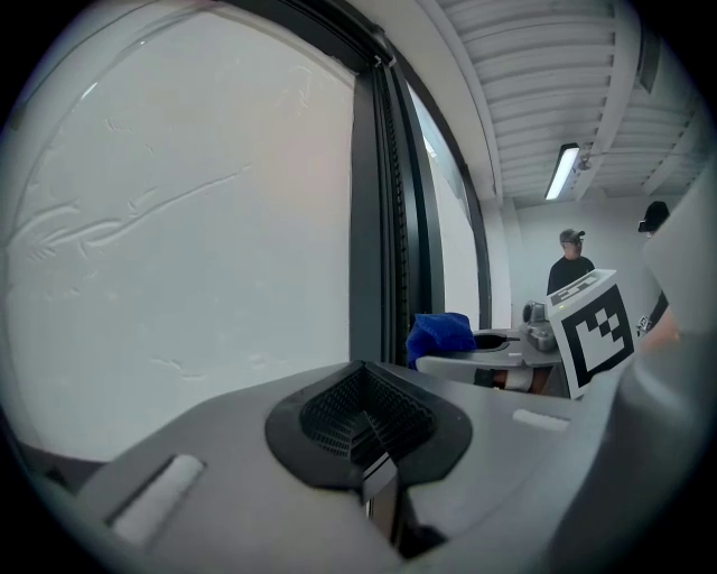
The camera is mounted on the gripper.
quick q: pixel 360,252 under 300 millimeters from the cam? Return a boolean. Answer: True
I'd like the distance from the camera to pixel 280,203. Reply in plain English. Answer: Pixel 280,203 sits about 166 millimeters away.
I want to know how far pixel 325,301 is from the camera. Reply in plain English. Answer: Estimated at 204 millimeters.
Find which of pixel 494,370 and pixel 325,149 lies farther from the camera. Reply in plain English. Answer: Pixel 325,149, by depth.
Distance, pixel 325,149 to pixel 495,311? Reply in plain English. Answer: Straight line: 2610 millimeters.
